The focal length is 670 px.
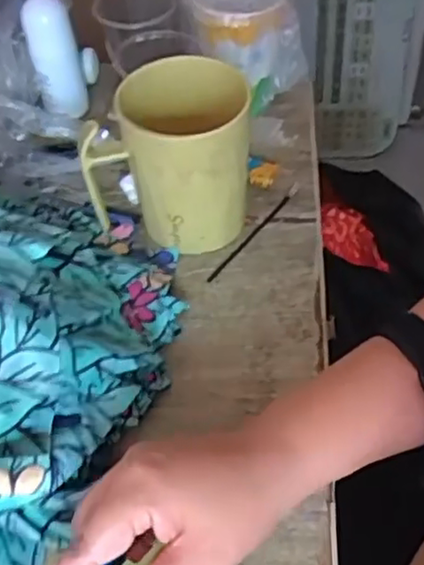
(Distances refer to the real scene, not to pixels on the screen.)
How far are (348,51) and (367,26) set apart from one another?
0.205ft

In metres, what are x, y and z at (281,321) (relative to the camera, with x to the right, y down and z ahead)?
(0.046, 0.026, 0.434)

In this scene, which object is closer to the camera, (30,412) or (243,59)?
(30,412)

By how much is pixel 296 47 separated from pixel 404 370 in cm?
30.0

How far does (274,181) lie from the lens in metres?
0.515

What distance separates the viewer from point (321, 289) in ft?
1.469

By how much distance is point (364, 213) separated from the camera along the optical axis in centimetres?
101.1

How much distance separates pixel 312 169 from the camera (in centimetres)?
53.1

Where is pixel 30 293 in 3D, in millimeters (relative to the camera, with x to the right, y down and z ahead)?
(-100, 7, 372)

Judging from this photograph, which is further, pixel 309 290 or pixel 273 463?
pixel 309 290

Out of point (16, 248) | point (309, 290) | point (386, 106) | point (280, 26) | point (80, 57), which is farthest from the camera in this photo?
point (386, 106)

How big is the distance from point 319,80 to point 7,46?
102.9 centimetres

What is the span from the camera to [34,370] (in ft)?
1.151

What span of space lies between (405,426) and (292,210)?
20.9 cm

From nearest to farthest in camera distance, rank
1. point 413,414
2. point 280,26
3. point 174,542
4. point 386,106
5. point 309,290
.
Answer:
point 174,542 < point 413,414 < point 309,290 < point 280,26 < point 386,106

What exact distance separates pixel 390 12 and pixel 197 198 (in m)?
1.188

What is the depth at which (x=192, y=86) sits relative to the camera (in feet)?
1.486

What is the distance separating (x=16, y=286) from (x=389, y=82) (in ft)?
4.262

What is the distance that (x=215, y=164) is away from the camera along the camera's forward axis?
1.365 feet

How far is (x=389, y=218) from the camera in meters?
1.010

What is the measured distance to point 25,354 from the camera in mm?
350

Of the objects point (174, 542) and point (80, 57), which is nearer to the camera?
point (174, 542)

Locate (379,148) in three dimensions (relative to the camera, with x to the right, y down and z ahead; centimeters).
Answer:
(40.4, -32.2, 161.9)
